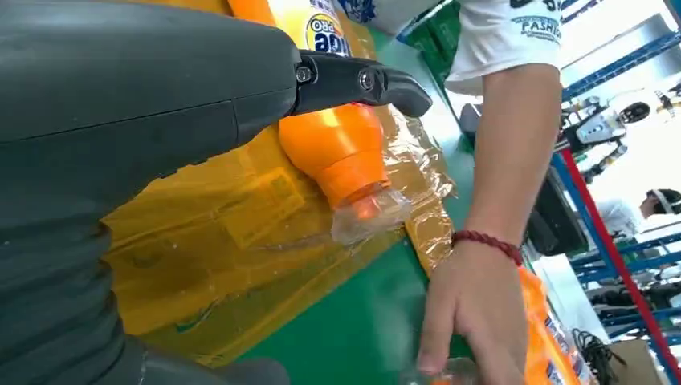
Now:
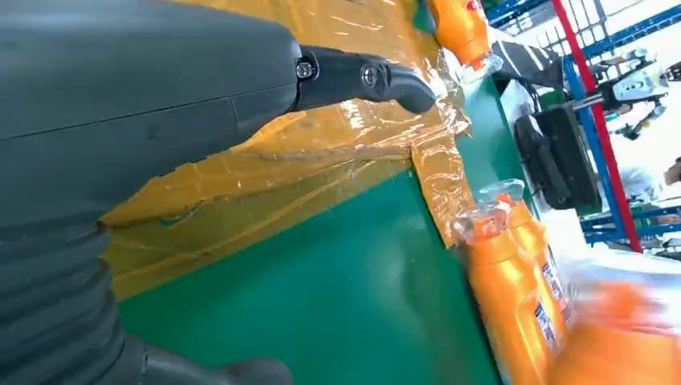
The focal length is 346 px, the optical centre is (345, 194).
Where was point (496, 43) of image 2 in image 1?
[467, 106]
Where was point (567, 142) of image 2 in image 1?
[545, 190]
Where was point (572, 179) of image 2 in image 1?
[556, 226]
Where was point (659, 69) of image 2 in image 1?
[614, 113]
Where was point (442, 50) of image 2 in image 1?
[420, 119]
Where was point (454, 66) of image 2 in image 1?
[433, 134]
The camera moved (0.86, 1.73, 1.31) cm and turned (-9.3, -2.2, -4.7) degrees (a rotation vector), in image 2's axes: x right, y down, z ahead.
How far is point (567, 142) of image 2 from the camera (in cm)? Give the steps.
Same point in image 1: (545, 190)
Lens distortion: small
With the camera's turn undone = (545, 190) rotated by (9.3, 2.2, 4.7) degrees = (568, 150)
Shift in y = 150 - 142 = 8 px, too small to triangulate
Depth: about 64.2 cm
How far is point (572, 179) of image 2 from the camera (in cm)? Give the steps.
Same point in image 1: (556, 226)
Lens distortion: small
With the camera's turn undone = (556, 226) rotated by (9.3, 2.2, 4.7) degrees = (572, 188)
Shift in y = 188 - 179 = 9 px, too small to triangulate
Depth: about 64.7 cm
